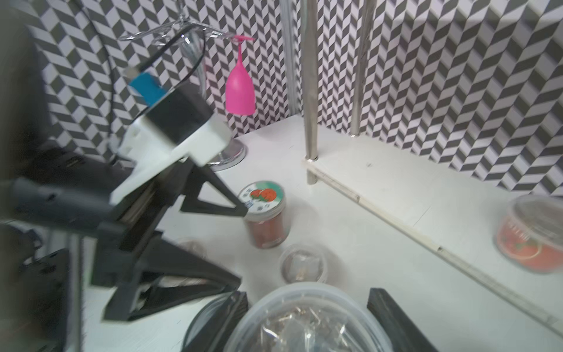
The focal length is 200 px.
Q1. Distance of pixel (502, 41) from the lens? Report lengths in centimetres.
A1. 33.6 cm

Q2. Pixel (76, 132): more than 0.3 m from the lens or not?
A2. Yes

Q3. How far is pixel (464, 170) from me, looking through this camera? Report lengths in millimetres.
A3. 450 mm

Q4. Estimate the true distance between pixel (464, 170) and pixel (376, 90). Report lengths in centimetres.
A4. 27.7 cm

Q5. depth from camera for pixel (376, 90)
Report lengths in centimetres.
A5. 52.9 cm

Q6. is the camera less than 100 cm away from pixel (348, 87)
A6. Yes

